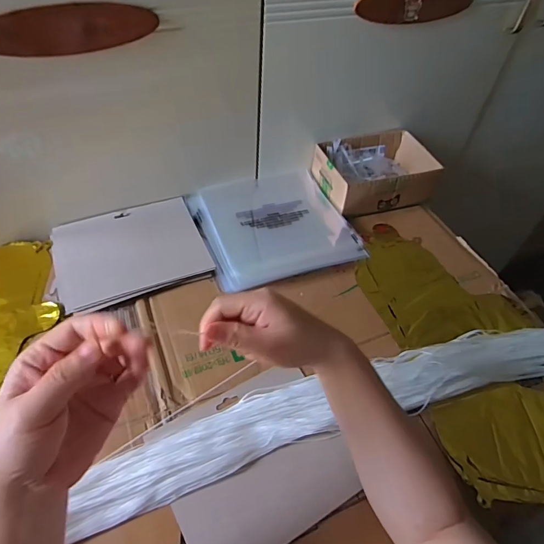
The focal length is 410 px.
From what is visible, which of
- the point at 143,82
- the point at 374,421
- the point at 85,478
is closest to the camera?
the point at 374,421

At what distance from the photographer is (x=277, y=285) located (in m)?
0.593

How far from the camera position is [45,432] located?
221mm

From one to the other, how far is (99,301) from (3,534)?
0.344 metres

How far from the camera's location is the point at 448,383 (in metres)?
0.492

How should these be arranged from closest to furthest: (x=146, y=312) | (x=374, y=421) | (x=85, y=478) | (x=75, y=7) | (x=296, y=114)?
(x=374, y=421)
(x=85, y=478)
(x=75, y=7)
(x=146, y=312)
(x=296, y=114)

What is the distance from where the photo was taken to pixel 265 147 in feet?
2.279

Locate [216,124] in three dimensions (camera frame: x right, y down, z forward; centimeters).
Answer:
(-9.4, -24.9, 70.2)

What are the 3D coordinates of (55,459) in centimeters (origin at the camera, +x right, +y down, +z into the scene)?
(-12.7, 11.0, 23.9)

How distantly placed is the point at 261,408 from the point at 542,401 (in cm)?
36.4

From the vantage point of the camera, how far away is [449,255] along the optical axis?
675 millimetres

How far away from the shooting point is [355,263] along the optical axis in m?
0.634

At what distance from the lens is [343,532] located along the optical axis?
0.408 metres

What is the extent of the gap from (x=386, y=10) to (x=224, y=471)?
63.0cm

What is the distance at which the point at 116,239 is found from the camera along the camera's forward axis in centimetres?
61.6

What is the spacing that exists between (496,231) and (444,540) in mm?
1236

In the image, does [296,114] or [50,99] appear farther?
[296,114]

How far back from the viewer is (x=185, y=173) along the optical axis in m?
0.714

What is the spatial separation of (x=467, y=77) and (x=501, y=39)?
0.073 meters

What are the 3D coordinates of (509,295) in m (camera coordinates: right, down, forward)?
(0.360, 0.036, 0.619)

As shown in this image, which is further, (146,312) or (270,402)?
(146,312)

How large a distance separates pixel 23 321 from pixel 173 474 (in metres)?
0.286

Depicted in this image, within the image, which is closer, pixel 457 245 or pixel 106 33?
pixel 106 33
